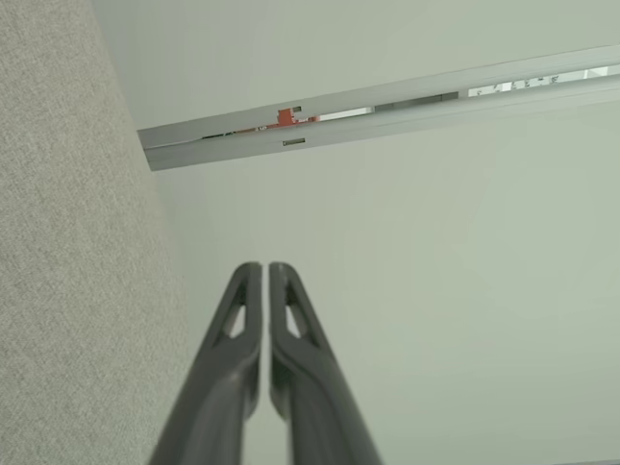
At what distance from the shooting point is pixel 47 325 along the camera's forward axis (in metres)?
0.225

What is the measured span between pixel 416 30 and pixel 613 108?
1.070 feet

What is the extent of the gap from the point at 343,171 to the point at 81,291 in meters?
0.566

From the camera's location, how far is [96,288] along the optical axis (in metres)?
0.279

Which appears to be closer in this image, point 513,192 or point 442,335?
point 513,192

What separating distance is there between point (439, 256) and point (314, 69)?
0.401m

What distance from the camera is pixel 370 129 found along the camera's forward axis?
0.745 meters

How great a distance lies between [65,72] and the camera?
11.21 inches

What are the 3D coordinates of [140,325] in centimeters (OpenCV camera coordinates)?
(-12.6, 6.9, 33.4)

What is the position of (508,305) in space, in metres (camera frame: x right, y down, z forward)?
(0.376, 0.140, 0.943)

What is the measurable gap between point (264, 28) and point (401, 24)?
18.7 cm

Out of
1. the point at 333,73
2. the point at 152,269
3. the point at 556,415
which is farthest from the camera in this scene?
the point at 556,415

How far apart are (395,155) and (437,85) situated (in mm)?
116

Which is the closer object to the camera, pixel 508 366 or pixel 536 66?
pixel 536 66

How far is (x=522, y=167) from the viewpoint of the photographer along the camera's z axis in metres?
0.794

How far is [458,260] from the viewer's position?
0.881 metres

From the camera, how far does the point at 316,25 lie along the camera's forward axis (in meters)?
0.662

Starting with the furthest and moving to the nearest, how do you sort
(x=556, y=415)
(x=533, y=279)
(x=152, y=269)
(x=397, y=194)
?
(x=556, y=415)
(x=533, y=279)
(x=397, y=194)
(x=152, y=269)

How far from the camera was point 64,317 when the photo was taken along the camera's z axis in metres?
0.241

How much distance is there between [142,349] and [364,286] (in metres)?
0.614

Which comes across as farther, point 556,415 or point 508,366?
point 556,415

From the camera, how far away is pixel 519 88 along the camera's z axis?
2.381 feet

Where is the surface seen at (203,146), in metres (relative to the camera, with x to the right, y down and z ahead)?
(-0.172, -0.140, 0.745)
